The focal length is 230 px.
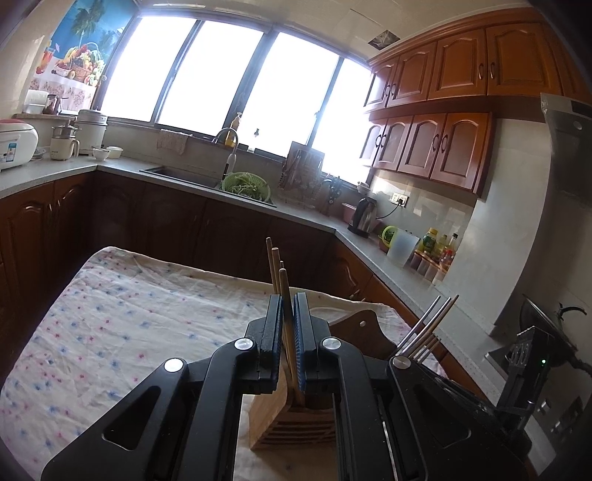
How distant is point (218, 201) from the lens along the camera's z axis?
43.71 inches

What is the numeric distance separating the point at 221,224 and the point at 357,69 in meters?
1.880

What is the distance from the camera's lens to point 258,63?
1463mm

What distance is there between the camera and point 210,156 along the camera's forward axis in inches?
59.04

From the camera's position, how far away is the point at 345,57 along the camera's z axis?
1.506 metres

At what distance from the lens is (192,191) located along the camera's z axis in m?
1.062

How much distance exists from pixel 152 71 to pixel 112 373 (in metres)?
2.174

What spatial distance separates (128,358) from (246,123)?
1.746m

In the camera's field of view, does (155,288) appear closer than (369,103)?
Yes

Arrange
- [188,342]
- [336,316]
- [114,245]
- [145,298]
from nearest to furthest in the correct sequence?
[188,342] → [145,298] → [336,316] → [114,245]

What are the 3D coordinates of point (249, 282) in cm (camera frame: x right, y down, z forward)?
(-7.5, 8.5, 48.5)

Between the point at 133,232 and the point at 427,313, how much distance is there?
4.359 feet

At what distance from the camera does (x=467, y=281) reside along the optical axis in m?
0.709

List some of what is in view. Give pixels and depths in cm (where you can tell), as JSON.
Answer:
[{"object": "wide dark-framed window band", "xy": [237, 81]}, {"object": "flowered cloth", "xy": [111, 326], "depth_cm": 25.3}]

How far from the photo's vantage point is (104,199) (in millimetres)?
966

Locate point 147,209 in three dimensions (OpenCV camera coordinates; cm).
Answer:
(-72.8, -17.6, 104.7)

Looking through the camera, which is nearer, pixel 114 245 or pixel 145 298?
pixel 145 298

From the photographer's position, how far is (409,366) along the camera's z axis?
0.063m
